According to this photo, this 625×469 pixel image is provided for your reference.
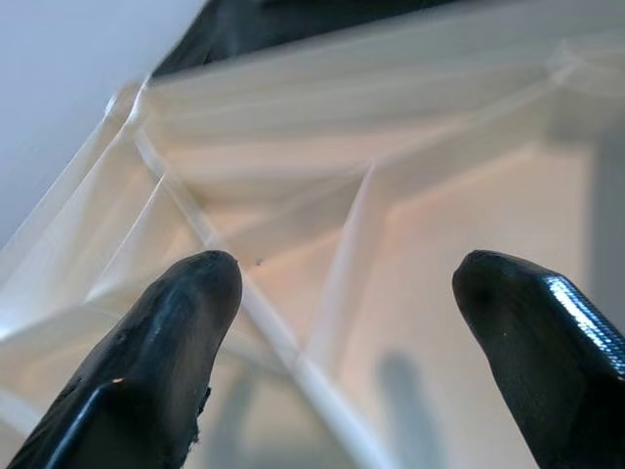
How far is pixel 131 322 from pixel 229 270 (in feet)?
0.102

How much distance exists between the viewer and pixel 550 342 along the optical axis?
6.7 centimetres

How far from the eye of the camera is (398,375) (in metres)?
0.131

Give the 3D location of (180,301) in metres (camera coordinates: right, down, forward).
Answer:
(-0.025, 0.013, 0.072)

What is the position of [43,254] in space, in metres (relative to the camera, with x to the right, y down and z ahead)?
(-0.172, 0.014, 0.251)

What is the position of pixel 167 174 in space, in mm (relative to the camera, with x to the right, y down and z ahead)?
(-97, -38, 262)

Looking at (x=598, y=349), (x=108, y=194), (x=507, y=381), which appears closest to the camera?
(x=598, y=349)

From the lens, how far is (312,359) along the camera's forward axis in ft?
0.485

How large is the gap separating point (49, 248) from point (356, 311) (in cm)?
21.2

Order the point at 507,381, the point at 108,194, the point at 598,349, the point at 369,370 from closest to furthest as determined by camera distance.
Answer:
the point at 598,349
the point at 507,381
the point at 369,370
the point at 108,194

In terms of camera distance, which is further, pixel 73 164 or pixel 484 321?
pixel 73 164

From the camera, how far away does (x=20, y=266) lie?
246mm

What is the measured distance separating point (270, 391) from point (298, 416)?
15 millimetres

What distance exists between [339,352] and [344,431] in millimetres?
26

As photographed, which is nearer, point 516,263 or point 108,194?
point 516,263

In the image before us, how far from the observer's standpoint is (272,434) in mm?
139

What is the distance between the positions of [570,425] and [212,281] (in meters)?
0.069

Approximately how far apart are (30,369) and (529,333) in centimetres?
25.6

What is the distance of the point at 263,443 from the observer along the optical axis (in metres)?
0.139

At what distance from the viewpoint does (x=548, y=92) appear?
0.508 ft

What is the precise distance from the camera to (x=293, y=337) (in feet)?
0.519

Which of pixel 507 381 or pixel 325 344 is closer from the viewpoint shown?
pixel 507 381

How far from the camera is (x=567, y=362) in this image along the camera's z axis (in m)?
0.062
